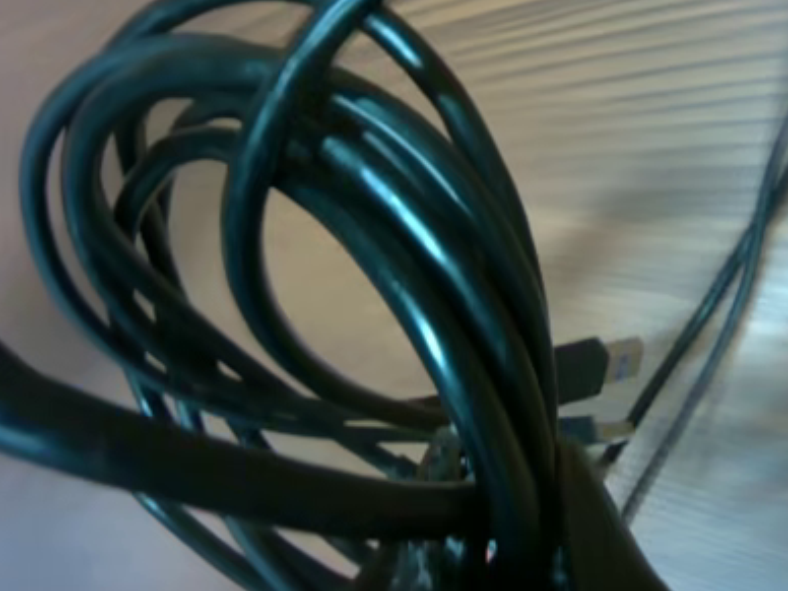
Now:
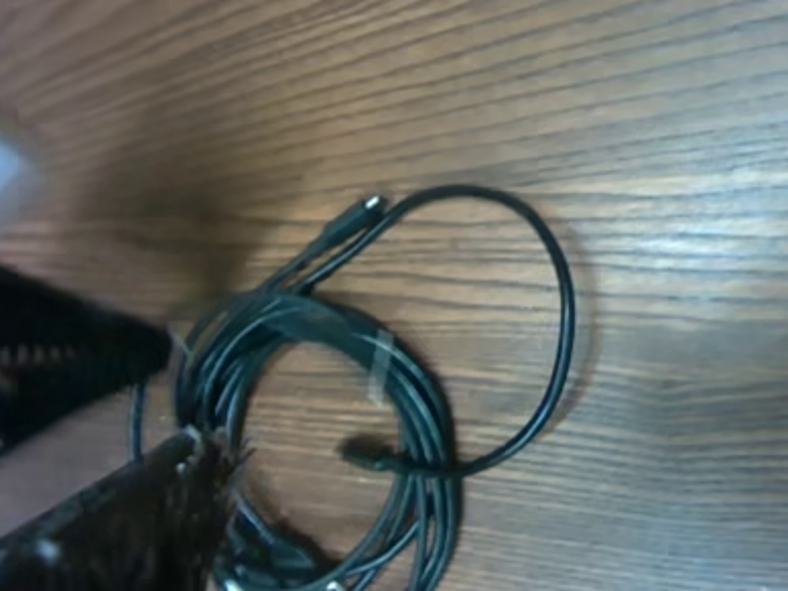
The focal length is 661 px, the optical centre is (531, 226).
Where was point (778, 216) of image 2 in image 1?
out of view
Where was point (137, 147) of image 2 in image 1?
hidden
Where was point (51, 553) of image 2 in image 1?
on the gripper
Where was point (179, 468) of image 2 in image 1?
on the gripper
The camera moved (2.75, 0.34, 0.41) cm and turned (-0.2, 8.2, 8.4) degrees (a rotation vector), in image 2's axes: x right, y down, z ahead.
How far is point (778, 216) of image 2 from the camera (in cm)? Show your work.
Same point in image 1: out of view, so can't triangulate
Estimated depth ~ 22.4 cm
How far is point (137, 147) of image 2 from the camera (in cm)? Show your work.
Same point in image 1: hidden, so can't triangulate
Estimated depth ~ 32.6 cm
